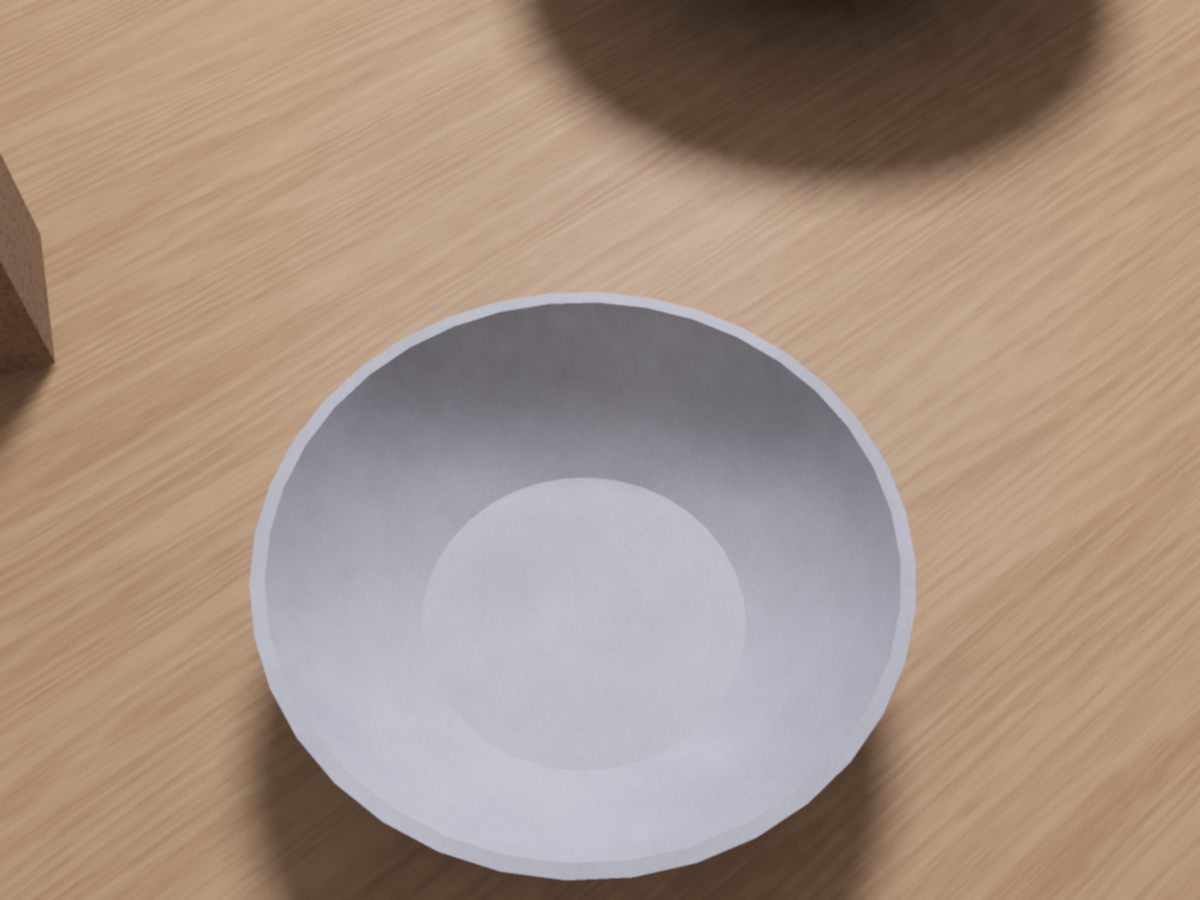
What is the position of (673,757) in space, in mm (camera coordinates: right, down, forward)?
(15, 64, 281)

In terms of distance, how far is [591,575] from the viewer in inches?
12.07

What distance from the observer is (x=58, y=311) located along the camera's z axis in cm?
35.2

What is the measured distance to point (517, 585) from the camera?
305 mm

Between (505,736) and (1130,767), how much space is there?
13.3cm

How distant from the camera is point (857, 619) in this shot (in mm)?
280

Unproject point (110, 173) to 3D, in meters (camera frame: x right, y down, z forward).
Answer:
(-0.138, -0.078, 0.380)

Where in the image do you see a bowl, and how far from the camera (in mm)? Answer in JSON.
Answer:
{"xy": [582, 586], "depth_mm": 305}

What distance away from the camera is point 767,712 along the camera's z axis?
28.1cm

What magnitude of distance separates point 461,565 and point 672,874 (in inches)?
3.26

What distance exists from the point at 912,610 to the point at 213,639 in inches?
6.00

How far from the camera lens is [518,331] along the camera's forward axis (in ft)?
1.025

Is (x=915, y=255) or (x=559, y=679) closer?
(x=559, y=679)

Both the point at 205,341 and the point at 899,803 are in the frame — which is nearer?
the point at 899,803

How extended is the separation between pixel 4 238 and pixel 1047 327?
10.29 inches

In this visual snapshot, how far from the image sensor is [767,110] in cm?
39.7

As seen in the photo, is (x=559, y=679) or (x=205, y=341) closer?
(x=559, y=679)

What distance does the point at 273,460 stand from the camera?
0.328 meters
